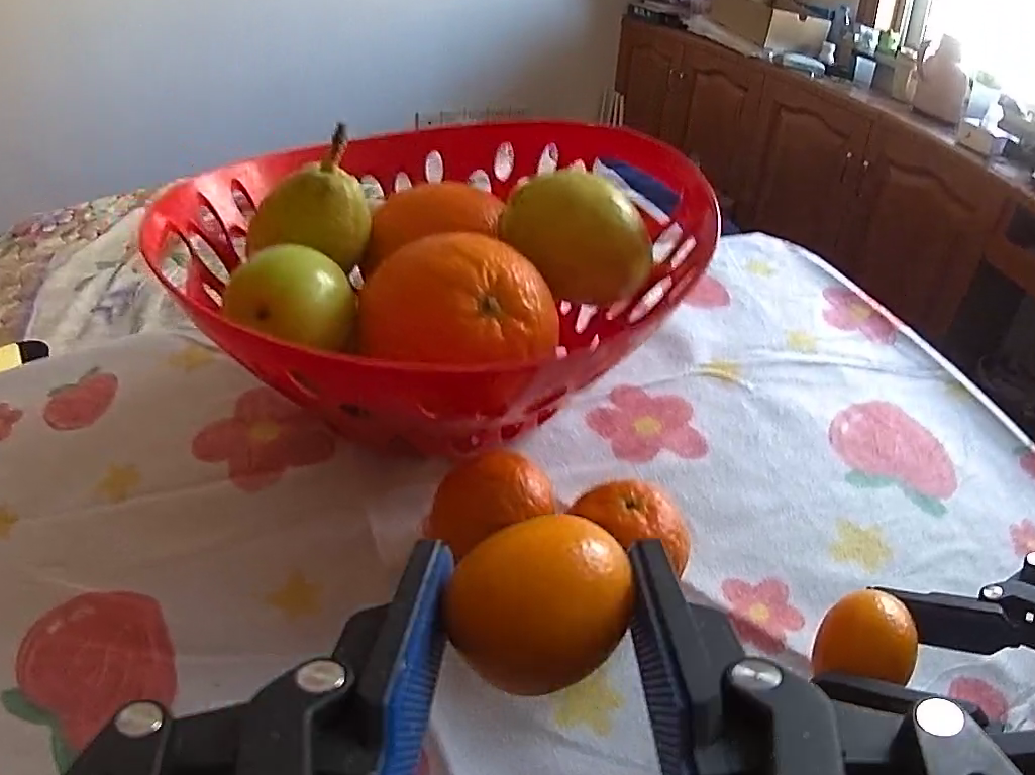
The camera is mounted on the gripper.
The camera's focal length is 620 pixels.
A bar sliding in from the right side of the image would reach which one last, the green apple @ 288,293 or the smooth orange citrus fruit @ 540,602?
the green apple
If a robot mixed up left and right and fetched what it thought was the left one of the smooth orange citrus fruit @ 540,602 and the green apple in this image, which would it bring, the smooth orange citrus fruit @ 540,602 or the green apple?
the smooth orange citrus fruit
